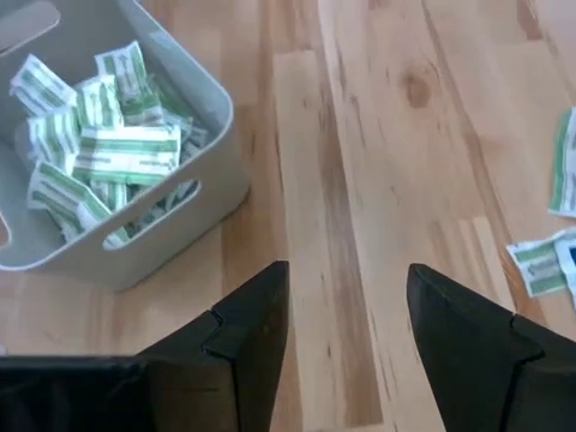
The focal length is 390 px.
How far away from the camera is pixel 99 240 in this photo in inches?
7.77

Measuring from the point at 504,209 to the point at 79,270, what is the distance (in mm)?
255

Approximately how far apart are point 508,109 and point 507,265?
0.402 ft

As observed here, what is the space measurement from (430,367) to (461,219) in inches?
7.21

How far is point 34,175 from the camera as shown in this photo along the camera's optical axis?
0.253m

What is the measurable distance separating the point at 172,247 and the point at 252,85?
0.485ft

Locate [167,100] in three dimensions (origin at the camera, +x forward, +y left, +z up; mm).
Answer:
(295, 89, 86)

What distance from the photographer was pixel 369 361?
221 millimetres

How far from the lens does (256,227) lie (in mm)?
266

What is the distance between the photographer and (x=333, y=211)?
263 millimetres

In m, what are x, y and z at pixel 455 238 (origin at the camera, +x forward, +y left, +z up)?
(0.243, -0.108, -0.014)

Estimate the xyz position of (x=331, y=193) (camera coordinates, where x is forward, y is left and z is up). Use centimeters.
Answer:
(26.8, -3.1, 1.5)

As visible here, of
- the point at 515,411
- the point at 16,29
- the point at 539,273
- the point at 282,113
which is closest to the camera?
the point at 515,411

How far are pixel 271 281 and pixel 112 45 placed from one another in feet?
0.982

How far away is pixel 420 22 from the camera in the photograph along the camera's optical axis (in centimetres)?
32.2

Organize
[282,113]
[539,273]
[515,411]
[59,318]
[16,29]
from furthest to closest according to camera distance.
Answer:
[16,29] > [282,113] > [59,318] > [539,273] > [515,411]

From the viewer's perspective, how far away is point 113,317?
10.00 inches

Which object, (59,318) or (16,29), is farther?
(16,29)

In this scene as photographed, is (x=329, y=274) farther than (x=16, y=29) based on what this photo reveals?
No

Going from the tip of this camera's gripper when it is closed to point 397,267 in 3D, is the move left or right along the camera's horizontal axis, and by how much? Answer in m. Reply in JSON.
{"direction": "right", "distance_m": 0.051}

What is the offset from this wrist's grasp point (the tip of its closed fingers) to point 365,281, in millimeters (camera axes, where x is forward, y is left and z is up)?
(132, -30, -21)

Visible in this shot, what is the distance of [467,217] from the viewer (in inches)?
9.76

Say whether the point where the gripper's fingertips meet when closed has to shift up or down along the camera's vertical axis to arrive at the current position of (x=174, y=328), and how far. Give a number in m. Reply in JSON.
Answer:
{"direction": "down", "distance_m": 0.049}

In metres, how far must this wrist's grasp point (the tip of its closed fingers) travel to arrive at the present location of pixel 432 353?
0.029

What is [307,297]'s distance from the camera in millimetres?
241

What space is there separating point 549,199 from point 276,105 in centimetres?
20.7

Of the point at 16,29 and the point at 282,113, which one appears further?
the point at 16,29
